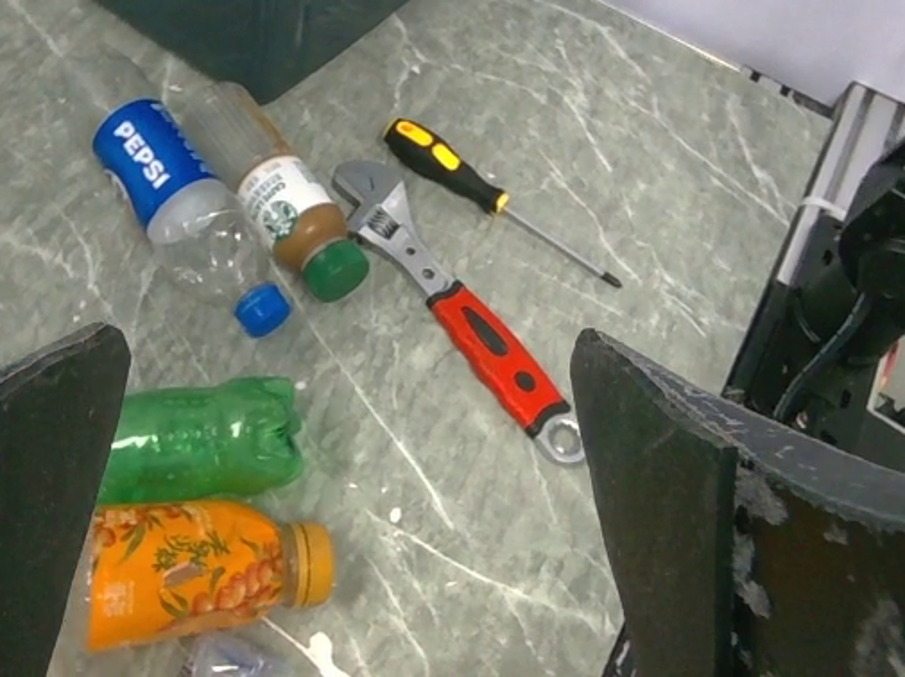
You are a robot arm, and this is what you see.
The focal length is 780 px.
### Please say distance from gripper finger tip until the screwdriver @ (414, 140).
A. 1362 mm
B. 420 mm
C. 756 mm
B. 420 mm

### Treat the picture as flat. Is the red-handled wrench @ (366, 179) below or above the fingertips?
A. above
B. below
A. above

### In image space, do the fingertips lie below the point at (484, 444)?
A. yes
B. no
B. no

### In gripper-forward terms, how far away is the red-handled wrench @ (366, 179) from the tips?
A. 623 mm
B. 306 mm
B. 306 mm

